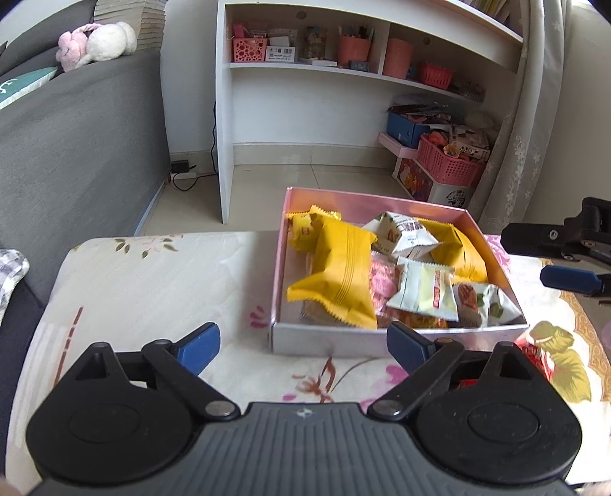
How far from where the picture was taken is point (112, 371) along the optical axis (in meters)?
0.067

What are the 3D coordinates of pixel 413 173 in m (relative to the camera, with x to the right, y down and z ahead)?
(0.432, -0.337, 1.017)

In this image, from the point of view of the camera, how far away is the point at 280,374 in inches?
8.58

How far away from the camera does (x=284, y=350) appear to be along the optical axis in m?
0.224

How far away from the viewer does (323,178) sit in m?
1.097

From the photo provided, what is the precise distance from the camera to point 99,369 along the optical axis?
74 mm

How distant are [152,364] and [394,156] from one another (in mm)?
1296

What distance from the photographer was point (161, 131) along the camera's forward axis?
2.670 ft

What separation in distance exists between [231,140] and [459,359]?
1.065m

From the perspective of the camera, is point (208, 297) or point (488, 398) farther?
point (208, 297)

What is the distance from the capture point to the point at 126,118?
0.542 m

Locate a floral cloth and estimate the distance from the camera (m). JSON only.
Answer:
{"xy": [153, 282], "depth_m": 0.266}

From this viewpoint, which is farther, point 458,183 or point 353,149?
point 353,149

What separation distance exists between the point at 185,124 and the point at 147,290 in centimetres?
87.9

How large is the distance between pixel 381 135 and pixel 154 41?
94.4cm

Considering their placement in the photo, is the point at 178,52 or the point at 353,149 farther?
the point at 353,149

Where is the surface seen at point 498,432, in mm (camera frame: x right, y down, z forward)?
(43, 38, 43)

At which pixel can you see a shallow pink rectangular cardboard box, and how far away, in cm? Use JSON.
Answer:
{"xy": [325, 342], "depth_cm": 21.2}

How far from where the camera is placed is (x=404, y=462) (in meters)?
0.042
